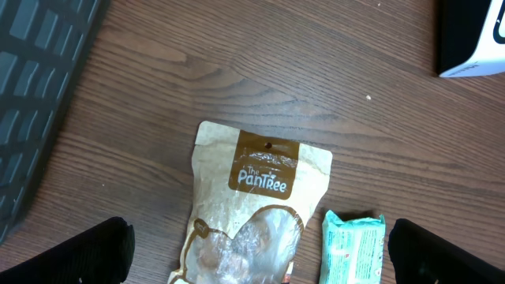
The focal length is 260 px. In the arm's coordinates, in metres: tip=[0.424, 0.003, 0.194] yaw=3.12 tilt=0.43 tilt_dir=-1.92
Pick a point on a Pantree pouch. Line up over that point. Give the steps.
Pantree pouch: pixel (262, 174)
Spot straight below the gripper: (228, 166)
Gap right in the image: about 0.036 m
Gap up in the image: about -0.008 m
Image right, in the arm's axes = (cos(yaw), sin(yaw)) = (cos(3.12), sin(3.12)) = (-1.000, 0.022)
Image up, in the arm's axes = (-sin(yaw), cos(yaw)) = (-0.022, -1.000)
Move = gap right * image right + gap up * image up = 0.036 * (-1.000, 0.022) + (-0.008) * (-0.022, -1.000) = (-0.036, 0.009) m
Target = tip + move = (0.424, 0.003) + (-0.036, 0.009) = (0.388, 0.012) m
Length of the move = sqrt((-0.036)^2 + 0.009^2) = 0.037 m
Lined up already (within 0.02 m)? 0.037 >= 0.02, so no
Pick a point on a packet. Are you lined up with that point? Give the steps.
Packet: pixel (353, 237)
Spot straight below the gripper: (228, 166)
Gap right in the image: about 0.141 m
Gap up in the image: about -0.083 m
Image right, in the arm's axes = (cos(yaw), sin(yaw)) = (cos(3.12), sin(3.12)) = (-1.000, 0.022)
Image up, in the arm's axes = (-sin(yaw), cos(yaw)) = (-0.022, -1.000)
Move = gap right * image right + gap up * image up = 0.141 * (-1.000, 0.022) + (-0.083) * (-0.022, -1.000) = (-0.139, 0.086) m
Target = tip + move = (0.424, 0.003) + (-0.139, 0.086) = (0.285, 0.089) m
Length of the move = sqrt((-0.139)^2 + 0.086^2) = 0.163 m
Lined up (within 0.02 m)? 0.163 >= 0.02, so no
